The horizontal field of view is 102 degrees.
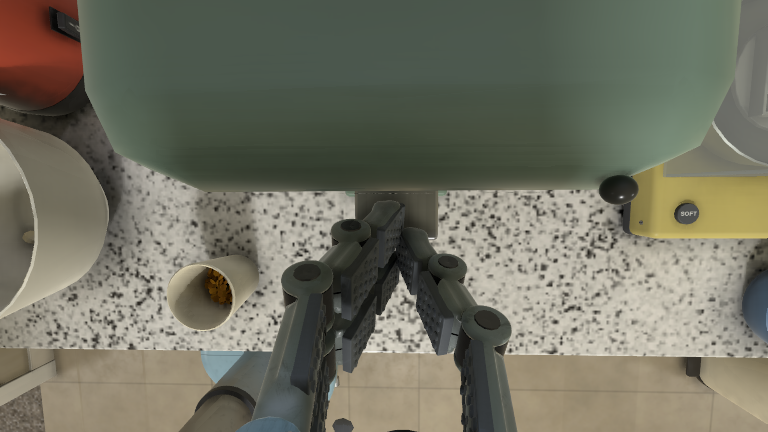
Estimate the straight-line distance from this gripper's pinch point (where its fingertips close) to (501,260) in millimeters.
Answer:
277

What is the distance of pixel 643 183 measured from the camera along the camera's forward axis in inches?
13.27

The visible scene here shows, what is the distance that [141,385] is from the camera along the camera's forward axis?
1.41m

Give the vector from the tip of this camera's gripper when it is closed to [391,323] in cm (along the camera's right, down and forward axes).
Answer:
(0.3, 11.9, 25.0)

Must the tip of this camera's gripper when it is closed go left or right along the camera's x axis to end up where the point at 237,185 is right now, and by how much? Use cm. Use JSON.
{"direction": "left", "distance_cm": 3.2}

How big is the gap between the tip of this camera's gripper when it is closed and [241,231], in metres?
0.31

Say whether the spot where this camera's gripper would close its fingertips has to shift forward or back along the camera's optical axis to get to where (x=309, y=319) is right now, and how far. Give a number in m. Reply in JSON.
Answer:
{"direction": "back", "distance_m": 0.067}

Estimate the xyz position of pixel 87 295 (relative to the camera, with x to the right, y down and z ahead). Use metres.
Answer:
(-0.383, 0.103, 0.407)

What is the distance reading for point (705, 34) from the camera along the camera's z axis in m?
0.04

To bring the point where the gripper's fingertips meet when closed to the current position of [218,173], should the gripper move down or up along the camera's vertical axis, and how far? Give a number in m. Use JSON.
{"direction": "up", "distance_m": 0.023}

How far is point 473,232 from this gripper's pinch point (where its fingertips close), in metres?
0.26

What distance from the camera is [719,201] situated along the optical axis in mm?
319

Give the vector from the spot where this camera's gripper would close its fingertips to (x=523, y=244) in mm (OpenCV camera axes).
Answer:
(162, 18, 235)

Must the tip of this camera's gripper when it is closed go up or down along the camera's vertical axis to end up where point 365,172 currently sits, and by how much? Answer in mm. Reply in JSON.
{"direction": "up", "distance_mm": 23}

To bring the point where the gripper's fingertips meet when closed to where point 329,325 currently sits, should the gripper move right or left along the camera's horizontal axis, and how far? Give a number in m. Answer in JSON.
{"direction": "left", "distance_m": 0.024}

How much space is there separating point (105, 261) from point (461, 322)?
1.596ft

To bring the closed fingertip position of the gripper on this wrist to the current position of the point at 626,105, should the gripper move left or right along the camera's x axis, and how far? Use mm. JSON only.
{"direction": "right", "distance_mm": 25}

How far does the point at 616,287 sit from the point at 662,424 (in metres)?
1.53

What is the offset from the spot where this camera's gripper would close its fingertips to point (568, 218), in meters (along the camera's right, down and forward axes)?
(0.213, -0.013, 0.231)

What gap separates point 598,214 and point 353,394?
1.33 meters
